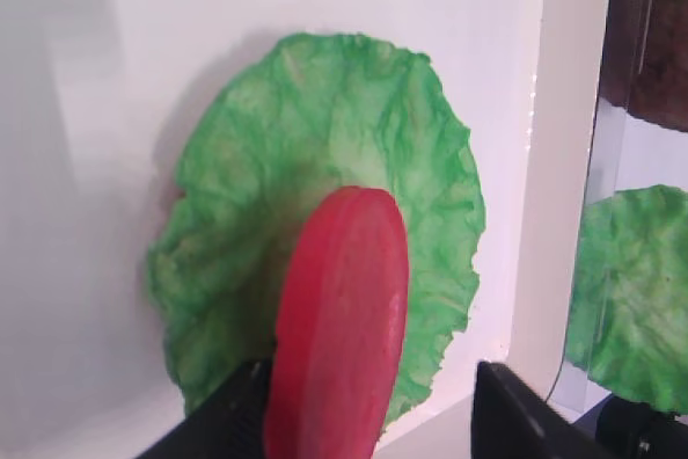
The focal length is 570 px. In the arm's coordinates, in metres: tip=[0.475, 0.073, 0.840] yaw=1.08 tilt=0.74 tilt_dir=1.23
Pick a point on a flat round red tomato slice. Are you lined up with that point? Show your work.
Flat round red tomato slice: at (336, 359)
Where the gripper would land if lowered straight down: (354, 372)
Offset right in the picture ≈ -0.008 m
Offset up in the picture ≈ 0.007 m
Picture right, in the arm's axes = (cos(yaw), sin(yaw)) = (cos(1.08), sin(1.08)) = (0.471, 0.882)
Picture up, in the arm's axes = (-sin(yaw), cos(yaw)) = (-0.882, 0.471)
Move = offset right × picture right + offset up × picture up = -0.008 × (0.471, 0.882) + 0.007 × (-0.882, 0.471) = (-0.010, -0.004) m
New position = tip + move = (0.475, 0.073) + (-0.010, -0.004) = (0.465, 0.069) m
Distance to move = √((-0.010)² + (-0.004)²) = 0.011 m
Lined up (within 0.02 m)? 0.011 < 0.02, so yes
